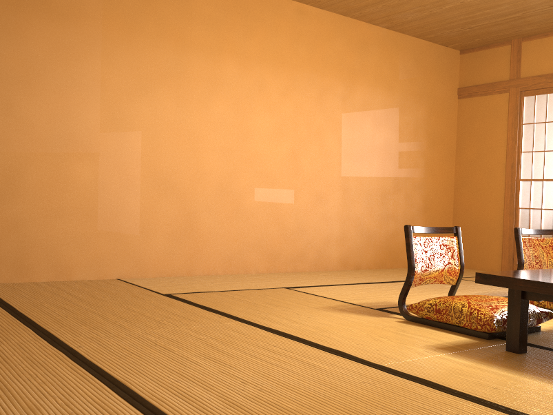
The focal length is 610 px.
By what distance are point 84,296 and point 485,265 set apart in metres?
4.43

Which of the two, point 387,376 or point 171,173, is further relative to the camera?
point 171,173

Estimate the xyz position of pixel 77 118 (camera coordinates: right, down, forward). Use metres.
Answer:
(-1.45, -0.65, 4.51)

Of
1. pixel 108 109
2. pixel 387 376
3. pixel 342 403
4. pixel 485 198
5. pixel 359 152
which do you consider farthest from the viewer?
pixel 485 198

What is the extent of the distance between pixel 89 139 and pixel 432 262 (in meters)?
2.63

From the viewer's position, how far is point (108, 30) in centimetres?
462

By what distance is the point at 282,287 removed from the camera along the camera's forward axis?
4656mm

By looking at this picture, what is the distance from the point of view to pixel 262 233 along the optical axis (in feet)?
18.0

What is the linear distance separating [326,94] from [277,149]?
0.81 m

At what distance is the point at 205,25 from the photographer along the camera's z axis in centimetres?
508

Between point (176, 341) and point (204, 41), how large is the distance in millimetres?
3063

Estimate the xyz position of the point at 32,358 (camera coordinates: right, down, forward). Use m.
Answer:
(-0.93, 0.57, 2.38)

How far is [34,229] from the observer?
4.38 meters

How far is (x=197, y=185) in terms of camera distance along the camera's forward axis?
509 centimetres

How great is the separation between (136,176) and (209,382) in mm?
2904

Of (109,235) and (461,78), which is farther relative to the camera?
(461,78)

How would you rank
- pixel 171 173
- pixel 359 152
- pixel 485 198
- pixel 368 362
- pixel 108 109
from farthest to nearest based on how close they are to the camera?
pixel 485 198, pixel 359 152, pixel 171 173, pixel 108 109, pixel 368 362

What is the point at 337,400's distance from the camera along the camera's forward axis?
2.00 metres

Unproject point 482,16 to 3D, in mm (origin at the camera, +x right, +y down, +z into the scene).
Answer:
(1961, -1815, 5702)

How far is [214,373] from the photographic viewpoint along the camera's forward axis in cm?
226

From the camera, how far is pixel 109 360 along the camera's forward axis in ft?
7.82

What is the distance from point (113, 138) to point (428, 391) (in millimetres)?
3311

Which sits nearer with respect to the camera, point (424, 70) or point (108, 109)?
point (108, 109)
